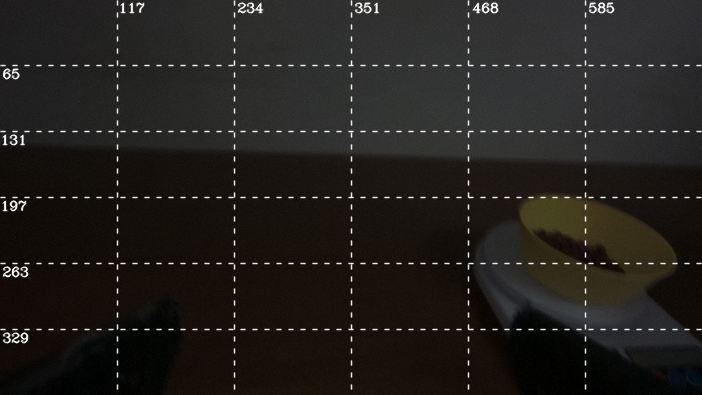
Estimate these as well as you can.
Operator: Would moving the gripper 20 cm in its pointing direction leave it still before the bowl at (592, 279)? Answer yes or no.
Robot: No
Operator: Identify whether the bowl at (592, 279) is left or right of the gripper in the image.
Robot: right
